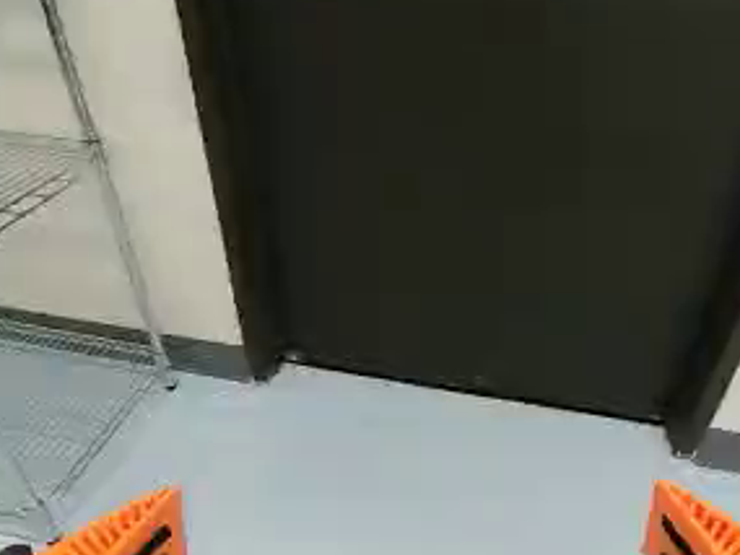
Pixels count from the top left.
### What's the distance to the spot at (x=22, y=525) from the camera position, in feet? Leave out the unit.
3.5

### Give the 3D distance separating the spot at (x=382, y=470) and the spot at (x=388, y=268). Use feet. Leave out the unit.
1.3

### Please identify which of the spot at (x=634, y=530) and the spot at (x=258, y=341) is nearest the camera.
spot at (x=634, y=530)

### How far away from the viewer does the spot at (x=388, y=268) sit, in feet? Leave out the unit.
4.1

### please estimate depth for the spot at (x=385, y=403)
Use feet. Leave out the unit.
4.5

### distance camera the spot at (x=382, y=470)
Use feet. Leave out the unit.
4.0

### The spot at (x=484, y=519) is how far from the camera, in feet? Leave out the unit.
3.6

